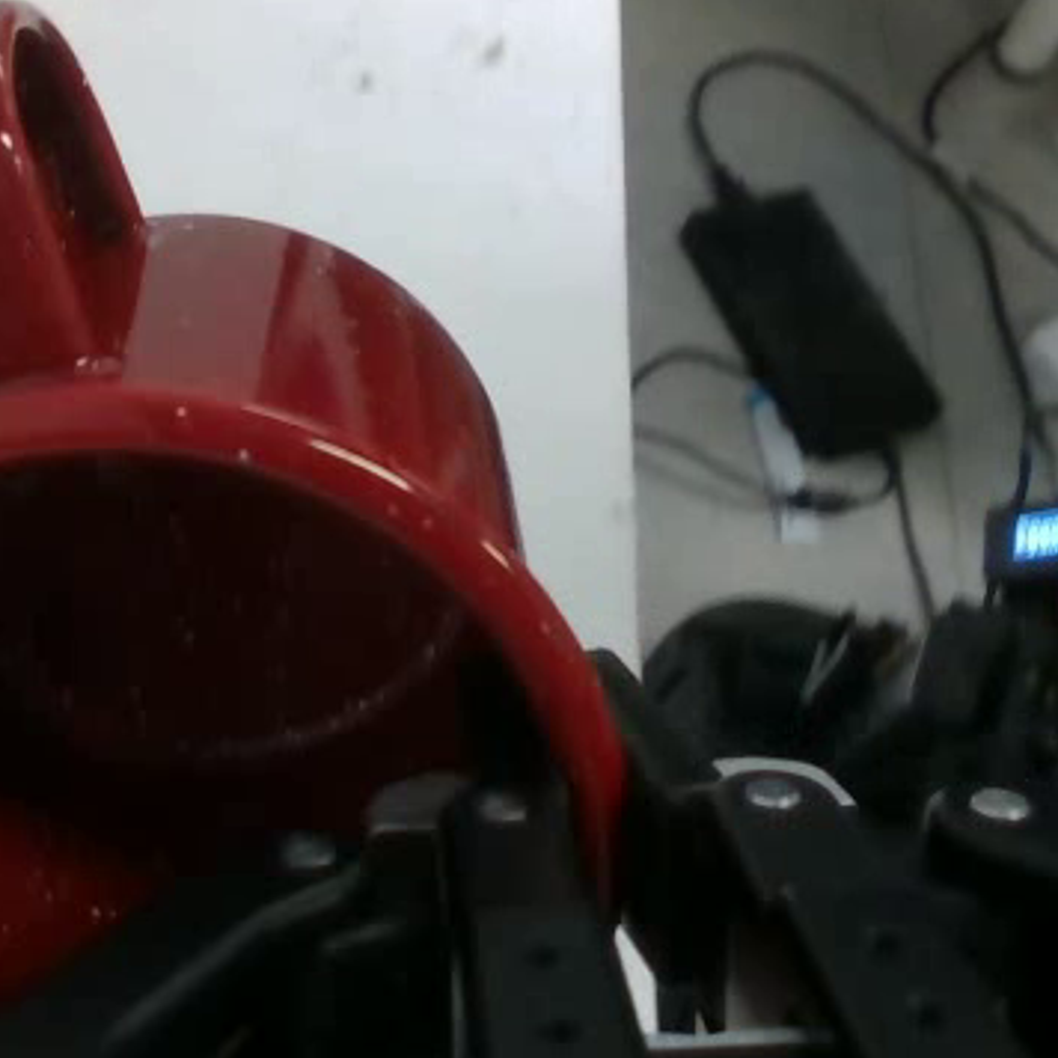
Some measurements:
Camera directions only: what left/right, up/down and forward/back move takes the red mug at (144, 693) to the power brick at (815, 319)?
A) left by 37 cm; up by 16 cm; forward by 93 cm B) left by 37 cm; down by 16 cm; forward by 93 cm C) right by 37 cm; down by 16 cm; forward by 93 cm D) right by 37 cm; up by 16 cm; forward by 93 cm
D) right by 37 cm; up by 16 cm; forward by 93 cm
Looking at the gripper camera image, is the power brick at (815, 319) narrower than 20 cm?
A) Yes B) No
A) Yes
